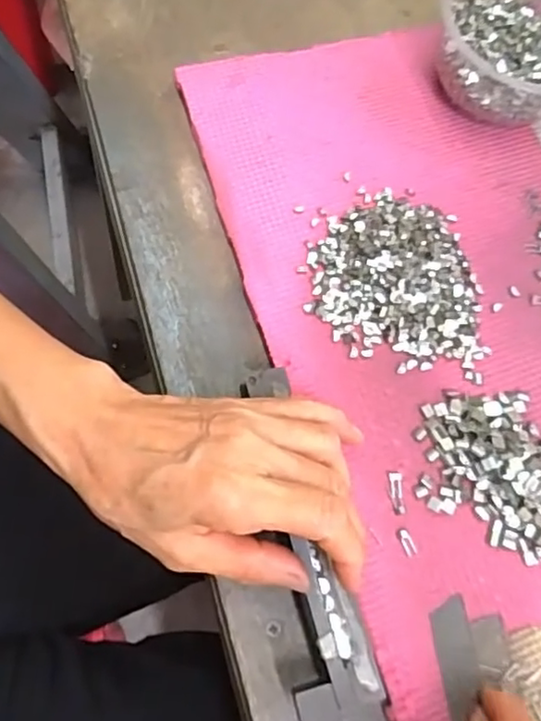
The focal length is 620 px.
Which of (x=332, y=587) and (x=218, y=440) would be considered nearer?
(x=218, y=440)

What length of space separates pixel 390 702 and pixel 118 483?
0.16 metres

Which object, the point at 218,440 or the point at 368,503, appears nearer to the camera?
the point at 218,440

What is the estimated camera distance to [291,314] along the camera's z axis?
35.3cm

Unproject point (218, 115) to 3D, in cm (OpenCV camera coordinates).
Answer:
(-3.3, -15.7, 37.4)

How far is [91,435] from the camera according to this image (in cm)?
27.4

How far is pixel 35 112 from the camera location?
894 mm

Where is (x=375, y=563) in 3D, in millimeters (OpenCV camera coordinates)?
(50, 97, 327)

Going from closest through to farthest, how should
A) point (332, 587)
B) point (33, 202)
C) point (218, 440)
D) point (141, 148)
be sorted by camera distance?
point (218, 440) → point (332, 587) → point (141, 148) → point (33, 202)

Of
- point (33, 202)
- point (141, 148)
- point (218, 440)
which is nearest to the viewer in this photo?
point (218, 440)

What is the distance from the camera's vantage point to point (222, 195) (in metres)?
0.37

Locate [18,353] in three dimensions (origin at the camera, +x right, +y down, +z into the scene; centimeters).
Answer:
(-12.2, -0.4, 29.0)

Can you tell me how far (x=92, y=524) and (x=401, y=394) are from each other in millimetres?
361

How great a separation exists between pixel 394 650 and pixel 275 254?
0.683ft

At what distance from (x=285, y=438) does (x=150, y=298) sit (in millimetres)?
122

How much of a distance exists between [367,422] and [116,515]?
0.14 meters

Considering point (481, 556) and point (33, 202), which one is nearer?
point (481, 556)

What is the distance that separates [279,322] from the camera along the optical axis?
0.35 meters

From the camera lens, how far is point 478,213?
0.39m

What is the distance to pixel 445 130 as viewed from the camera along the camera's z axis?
1.323ft

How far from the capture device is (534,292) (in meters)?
0.38

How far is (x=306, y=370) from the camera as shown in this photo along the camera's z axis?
1.134 ft

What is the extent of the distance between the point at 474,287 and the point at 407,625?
0.18 metres
